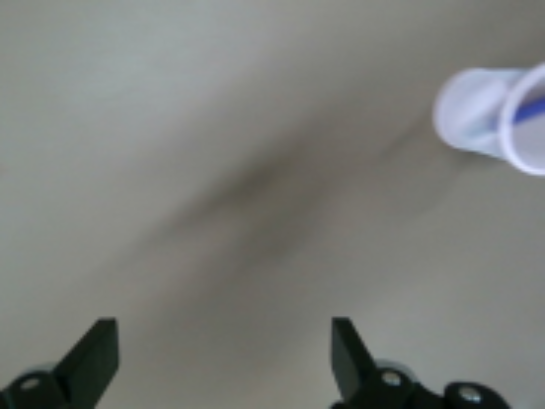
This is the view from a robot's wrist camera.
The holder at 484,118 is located 29.5 centimetres from the end effector's fingertips.
